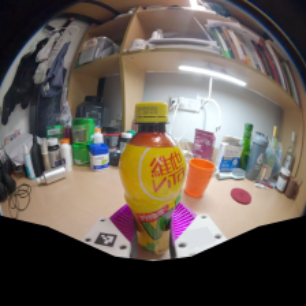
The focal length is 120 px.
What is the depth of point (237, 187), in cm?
34.7
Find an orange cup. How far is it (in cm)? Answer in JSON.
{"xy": [200, 176], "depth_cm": 27.9}
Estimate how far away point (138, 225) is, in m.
0.103
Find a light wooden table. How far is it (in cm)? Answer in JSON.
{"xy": [75, 205], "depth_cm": 21.0}
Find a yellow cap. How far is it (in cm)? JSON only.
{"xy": [151, 112], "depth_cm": 7.9}
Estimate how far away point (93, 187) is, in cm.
29.1
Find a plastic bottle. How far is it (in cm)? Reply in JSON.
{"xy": [154, 185], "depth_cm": 7.7}
